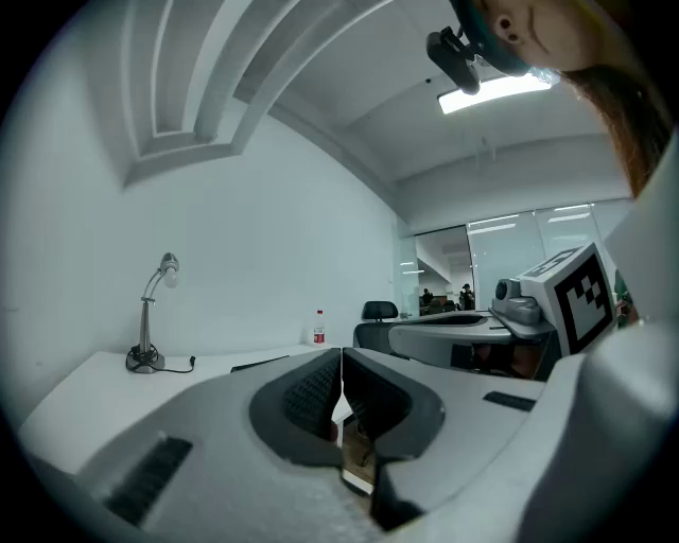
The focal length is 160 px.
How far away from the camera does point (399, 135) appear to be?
1.868m

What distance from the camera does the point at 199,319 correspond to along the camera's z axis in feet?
1.877

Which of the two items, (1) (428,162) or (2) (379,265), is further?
(1) (428,162)

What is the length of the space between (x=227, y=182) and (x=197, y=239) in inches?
13.81

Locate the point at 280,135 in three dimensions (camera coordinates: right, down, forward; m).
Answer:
(-0.452, -1.025, 0.954)

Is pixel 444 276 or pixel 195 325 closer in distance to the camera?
pixel 195 325

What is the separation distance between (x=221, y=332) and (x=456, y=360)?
0.878 metres

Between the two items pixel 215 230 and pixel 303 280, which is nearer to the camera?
pixel 215 230

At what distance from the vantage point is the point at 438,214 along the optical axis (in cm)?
228.9

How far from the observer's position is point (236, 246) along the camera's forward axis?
73.0 cm

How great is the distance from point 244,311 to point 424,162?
322.7 centimetres

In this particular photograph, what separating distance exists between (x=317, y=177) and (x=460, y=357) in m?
1.400

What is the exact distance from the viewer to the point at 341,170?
4.674 ft

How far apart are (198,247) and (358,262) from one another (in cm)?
117.7

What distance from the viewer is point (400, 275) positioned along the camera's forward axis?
2.107 meters

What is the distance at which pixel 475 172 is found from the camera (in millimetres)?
1931

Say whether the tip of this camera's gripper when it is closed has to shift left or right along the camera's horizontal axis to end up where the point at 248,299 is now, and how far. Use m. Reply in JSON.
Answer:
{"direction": "left", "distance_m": 0.480}

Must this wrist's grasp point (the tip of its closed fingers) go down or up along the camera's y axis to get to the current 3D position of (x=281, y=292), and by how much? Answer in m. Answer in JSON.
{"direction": "down", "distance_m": 0.071}

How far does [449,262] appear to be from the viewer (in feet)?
11.413

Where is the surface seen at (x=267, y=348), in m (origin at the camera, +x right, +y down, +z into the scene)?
(-0.399, 0.427, 0.787)

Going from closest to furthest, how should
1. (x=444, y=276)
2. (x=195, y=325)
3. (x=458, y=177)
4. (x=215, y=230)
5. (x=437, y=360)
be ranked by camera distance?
(x=437, y=360), (x=195, y=325), (x=215, y=230), (x=458, y=177), (x=444, y=276)

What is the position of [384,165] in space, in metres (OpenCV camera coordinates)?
(0.767, -1.836, 2.461)

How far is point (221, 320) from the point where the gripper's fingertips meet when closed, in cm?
80.5

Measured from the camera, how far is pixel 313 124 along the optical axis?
1.400 metres

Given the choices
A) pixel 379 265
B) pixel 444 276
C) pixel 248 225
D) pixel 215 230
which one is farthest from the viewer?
pixel 444 276

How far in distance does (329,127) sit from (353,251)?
160.2 centimetres

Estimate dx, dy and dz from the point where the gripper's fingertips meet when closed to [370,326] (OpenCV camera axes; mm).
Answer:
(258, 436, 1249)
